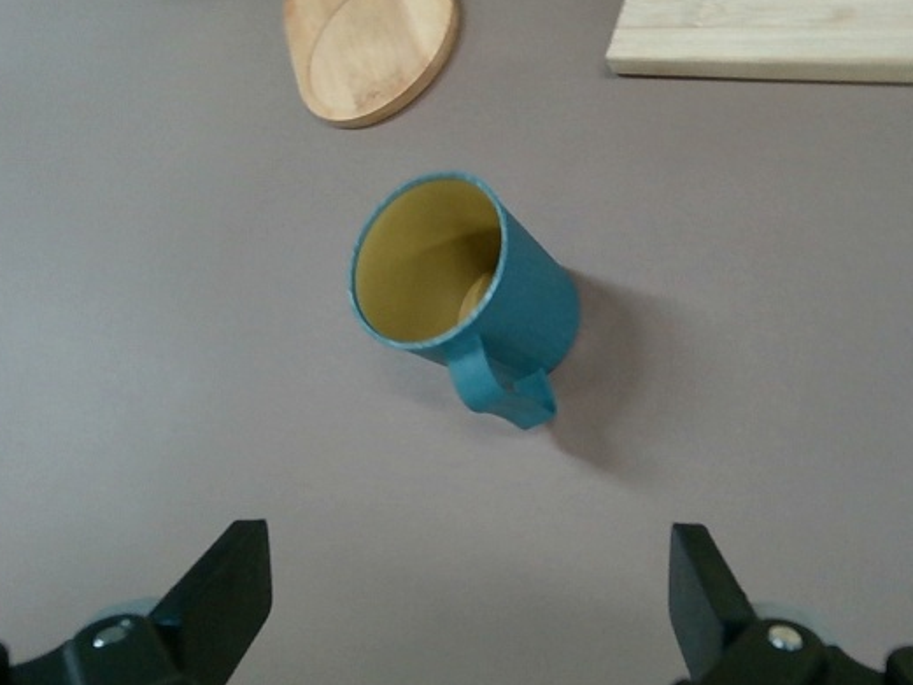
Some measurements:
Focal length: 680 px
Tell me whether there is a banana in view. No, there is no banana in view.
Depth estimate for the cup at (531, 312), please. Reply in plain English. Roughly 31.0 cm.
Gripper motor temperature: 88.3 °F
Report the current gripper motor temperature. The gripper motor temperature is 88.3 °F.
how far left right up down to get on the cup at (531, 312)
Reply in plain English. You'd go 1.9 cm right and 4.6 cm up.
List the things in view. mug, round-ended wooden piece, wooden board, black gripper fingers, grey surface
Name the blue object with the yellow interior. a mug
